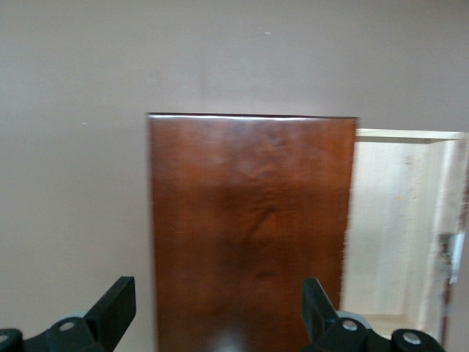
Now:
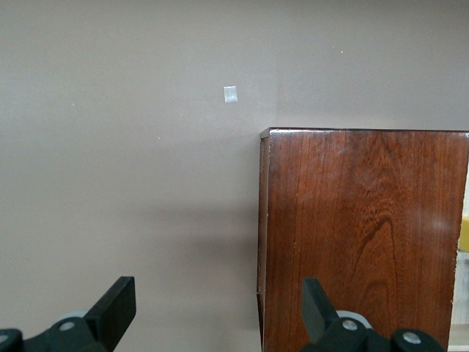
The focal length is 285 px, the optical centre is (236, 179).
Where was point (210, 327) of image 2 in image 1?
[142, 312]
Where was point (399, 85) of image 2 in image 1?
[328, 68]
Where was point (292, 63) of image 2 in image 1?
[215, 45]
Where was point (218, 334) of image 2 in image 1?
[150, 318]
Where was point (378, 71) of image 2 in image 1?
[306, 54]
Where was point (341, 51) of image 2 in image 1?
[267, 32]
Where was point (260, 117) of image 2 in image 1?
[184, 102]
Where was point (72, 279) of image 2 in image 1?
[4, 263]
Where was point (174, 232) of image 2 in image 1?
[103, 218]
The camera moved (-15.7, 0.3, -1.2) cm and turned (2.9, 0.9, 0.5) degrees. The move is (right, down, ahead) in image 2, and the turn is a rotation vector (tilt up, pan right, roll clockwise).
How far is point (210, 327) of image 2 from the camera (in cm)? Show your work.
Same point in image 1: (142, 312)
Lens distortion: small
With the camera's turn undone = (142, 312) rotated by (-2.9, -0.9, -0.5) degrees = (136, 332)
Disparity in x = 136 - 210 = -74 px
Pixels from centre = 136 - 236 = -100 px
Depth = (focal length * move right - pixels from centre * move ahead) / disparity = (285 * (-15.7) - (-100) * (-1.2)) / (-74) = (-4474.5 - 120) / (-74) = -4594.5 / (-74) = 62.1 cm
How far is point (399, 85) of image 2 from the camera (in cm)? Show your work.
Same point in image 1: (328, 68)
Lens distortion: small
With the camera's turn undone = (328, 68) rotated by (-2.9, -0.9, -0.5) degrees = (321, 84)
Disparity in x = 321 - 399 = -78 px
Pixels from centre = 321 - 236 = 85 px
Depth = (focal length * move right - pixels from centre * move ahead) / disparity = (285 * (-15.7) - 85 * (-1.2)) / (-78) = (-4474.5 - (-102)) / (-78) = -4372.5 / (-78) = 56.1 cm
